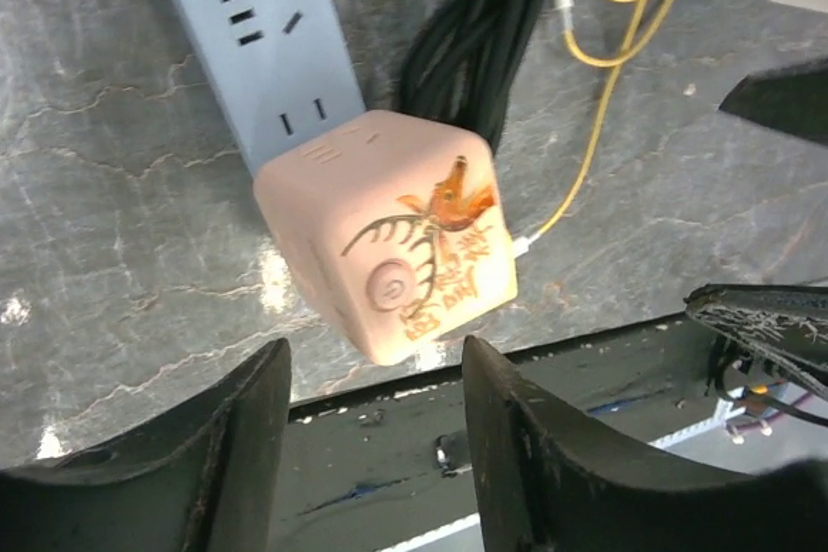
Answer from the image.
Input: Nudging the blue power strip at (251, 33) so it sits further from the image's vertical centre line means moving it which way, left or right?
Output: Left.
Input: Using clock directions with 12 straight ahead, is the blue power strip at (251, 33) nearer 9 o'clock or 3 o'clock for someone in front of the camera facing it?
Output: 3 o'clock.
